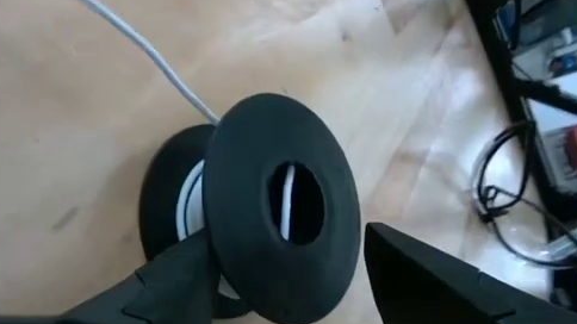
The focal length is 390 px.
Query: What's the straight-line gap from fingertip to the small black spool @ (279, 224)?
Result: Roughly 0.7 cm.
